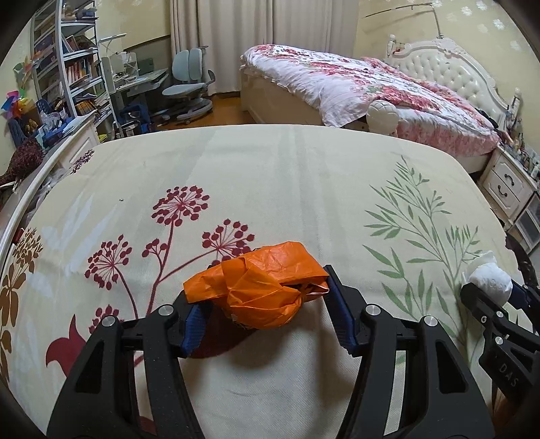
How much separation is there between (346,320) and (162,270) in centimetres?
12.7

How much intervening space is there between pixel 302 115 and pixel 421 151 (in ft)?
1.839

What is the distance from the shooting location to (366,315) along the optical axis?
0.069 meters

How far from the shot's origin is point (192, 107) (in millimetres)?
1974

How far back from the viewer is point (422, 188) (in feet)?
0.670

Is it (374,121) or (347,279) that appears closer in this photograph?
(347,279)

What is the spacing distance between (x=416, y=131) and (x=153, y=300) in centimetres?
81.2

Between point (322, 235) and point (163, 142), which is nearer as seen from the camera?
point (322, 235)

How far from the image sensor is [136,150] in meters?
0.262

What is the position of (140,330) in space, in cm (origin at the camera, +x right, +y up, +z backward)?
(-5.2, -4.5, -6.3)

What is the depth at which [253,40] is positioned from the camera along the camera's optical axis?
1.885 m

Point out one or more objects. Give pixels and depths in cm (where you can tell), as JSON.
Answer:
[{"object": "crumpled orange plastic bag", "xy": [260, 287], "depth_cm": 8.1}, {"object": "cream flower-print bed cover", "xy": [256, 176], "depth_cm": 20.8}, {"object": "bookshelf", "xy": [71, 77]}, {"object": "pink floral quilt", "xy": [371, 87], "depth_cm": 52.3}]

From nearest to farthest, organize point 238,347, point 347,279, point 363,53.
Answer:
1. point 238,347
2. point 347,279
3. point 363,53

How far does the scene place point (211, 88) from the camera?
7.420 ft

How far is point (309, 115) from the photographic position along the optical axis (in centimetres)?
66.2

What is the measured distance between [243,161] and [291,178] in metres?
0.060

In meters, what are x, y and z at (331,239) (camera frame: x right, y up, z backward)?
(0.047, -0.017, -0.155)

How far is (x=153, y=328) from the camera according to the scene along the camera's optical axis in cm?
6.1
